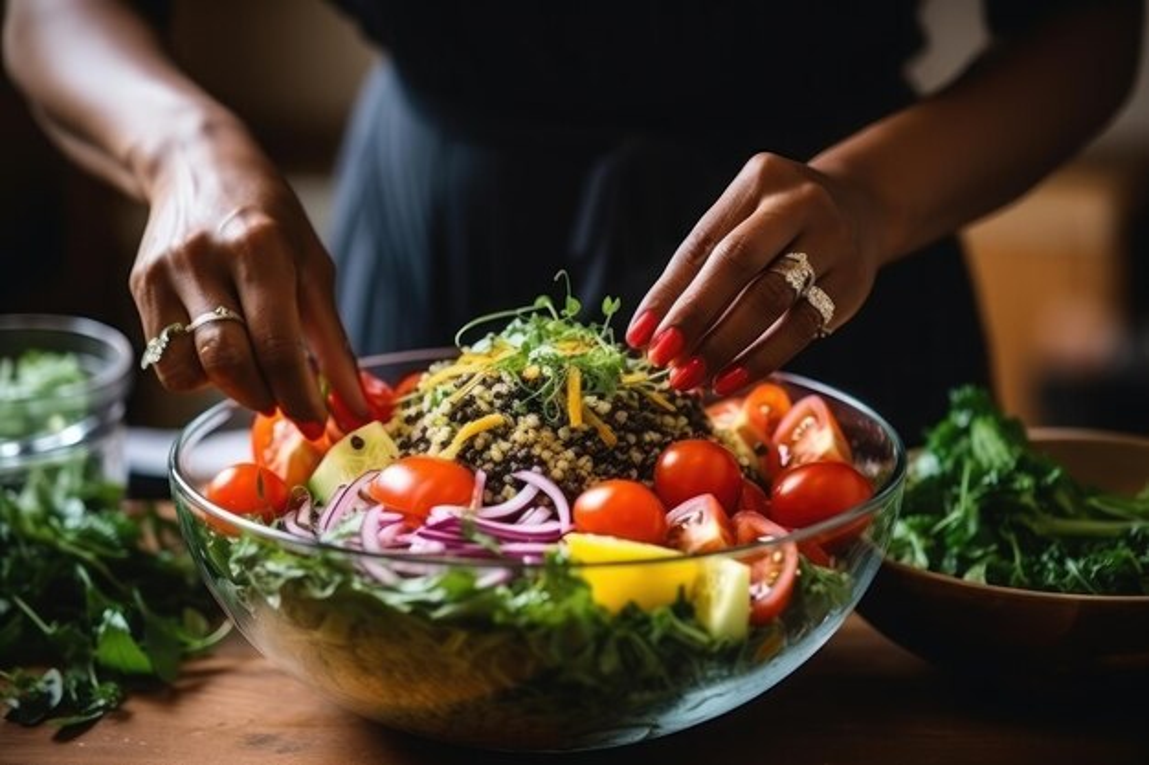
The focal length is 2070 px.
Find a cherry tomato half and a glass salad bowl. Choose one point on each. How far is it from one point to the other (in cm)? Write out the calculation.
Cherry tomato half: at (766, 565), depth ≈ 75.9 cm
Glass salad bowl: at (529, 604), depth ≈ 73.3 cm
Gap across the image ≈ 8.7 cm
Depth gap = 75.9 - 73.3 = 2.6 cm
Total distance = √(gap across the image² + depth gap²) = √(8.7² + 2.6²) = 9.1 cm
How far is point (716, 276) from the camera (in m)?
0.823
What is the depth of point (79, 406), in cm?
107.8
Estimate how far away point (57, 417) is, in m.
1.077
